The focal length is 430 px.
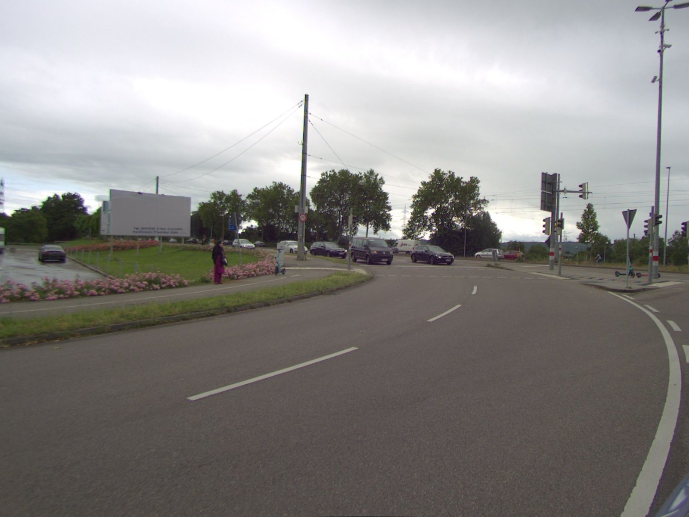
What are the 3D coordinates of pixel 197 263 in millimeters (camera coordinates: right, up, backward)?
(-11703, -377, -34628)

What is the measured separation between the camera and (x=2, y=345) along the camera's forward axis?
24.1 feet

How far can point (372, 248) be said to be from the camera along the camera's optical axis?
31.2 metres

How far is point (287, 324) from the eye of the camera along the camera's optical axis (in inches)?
352

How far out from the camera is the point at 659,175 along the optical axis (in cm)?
2209

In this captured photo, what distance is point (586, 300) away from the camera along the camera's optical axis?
12.6 metres

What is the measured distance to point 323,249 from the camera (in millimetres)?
39252

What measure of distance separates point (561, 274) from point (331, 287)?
1498 cm

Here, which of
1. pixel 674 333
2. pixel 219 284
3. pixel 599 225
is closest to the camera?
pixel 674 333

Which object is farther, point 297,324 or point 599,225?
point 599,225

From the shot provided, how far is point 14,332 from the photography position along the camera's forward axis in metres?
7.60

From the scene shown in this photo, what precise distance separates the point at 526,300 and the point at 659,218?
12.1 meters

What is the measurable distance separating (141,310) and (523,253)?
53.3 metres

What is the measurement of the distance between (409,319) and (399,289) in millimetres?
6207

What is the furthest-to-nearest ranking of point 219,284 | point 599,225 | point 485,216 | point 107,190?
point 485,216 → point 599,225 → point 107,190 → point 219,284

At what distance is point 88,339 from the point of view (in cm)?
773

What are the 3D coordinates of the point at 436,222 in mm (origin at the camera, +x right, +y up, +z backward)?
(15520, 5785, -71139)

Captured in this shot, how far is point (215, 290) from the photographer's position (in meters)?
14.0

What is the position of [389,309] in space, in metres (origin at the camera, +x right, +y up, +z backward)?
(1.15, -1.25, -10.84)

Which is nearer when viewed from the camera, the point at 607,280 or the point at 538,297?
the point at 538,297

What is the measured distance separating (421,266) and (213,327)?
884 inches

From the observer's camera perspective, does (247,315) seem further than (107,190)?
No

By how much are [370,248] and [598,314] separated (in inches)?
857
